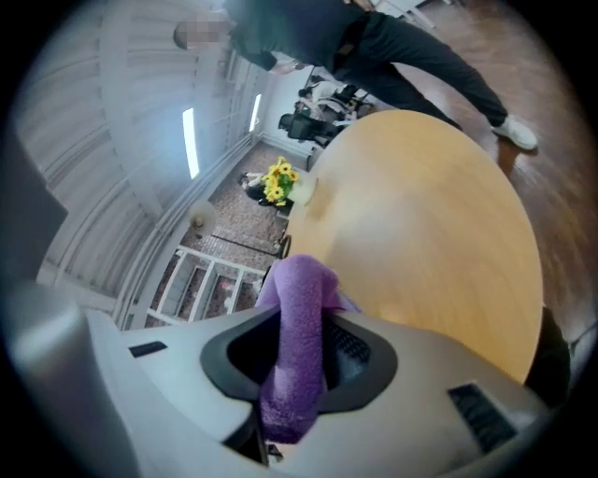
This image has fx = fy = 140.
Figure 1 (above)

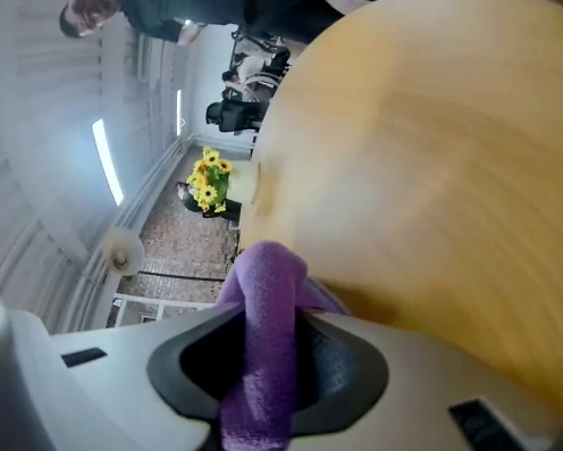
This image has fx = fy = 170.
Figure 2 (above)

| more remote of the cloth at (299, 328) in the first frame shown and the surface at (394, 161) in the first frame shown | The surface at (394, 161) in the first frame shown |
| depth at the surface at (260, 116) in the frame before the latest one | 148.3 inches |
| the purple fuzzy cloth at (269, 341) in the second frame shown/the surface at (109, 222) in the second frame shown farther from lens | The surface at (109, 222) in the second frame shown |
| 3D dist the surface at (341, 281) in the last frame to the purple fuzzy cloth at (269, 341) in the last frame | 2.5 inches |
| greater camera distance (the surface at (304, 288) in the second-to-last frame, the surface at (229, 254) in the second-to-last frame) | The surface at (229, 254) in the second-to-last frame |
